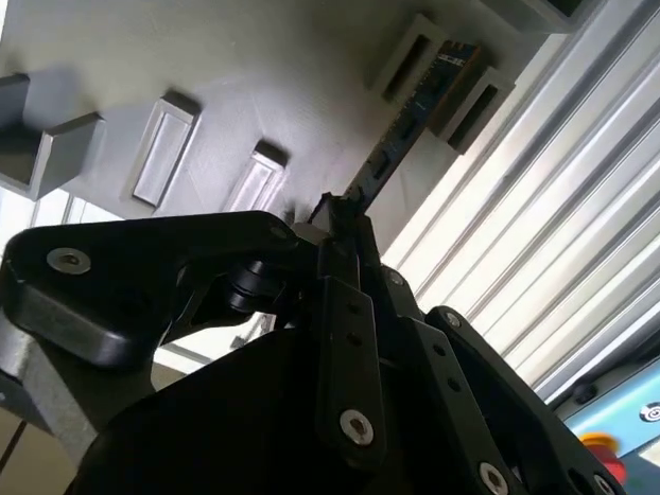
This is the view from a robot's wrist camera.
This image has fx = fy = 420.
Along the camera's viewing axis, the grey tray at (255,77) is 19.0 centimetres out.
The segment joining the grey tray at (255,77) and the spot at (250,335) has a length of 16.0 centimetres.
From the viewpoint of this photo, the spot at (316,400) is 6.5 centimetres away.
